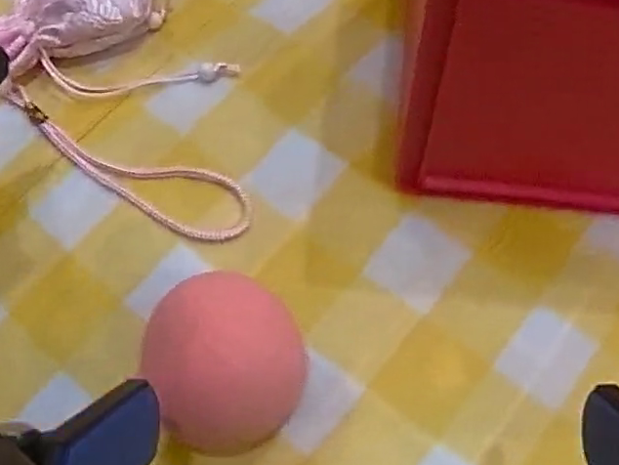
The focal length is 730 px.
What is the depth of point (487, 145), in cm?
23.9
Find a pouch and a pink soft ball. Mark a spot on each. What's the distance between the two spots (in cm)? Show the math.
Pouch: pixel (88, 2), depth ≈ 27.0 cm
Pink soft ball: pixel (226, 360), depth ≈ 19.1 cm
Offset across the image ≈ 14.6 cm
Depth offset = 27.0 - 19.1 = 7.9 cm
Straight-line distance = √(offset across the image² + depth offset²) = √(14.6² + 7.9²) = 16.6 cm
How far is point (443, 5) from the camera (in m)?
0.186
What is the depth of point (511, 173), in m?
0.253
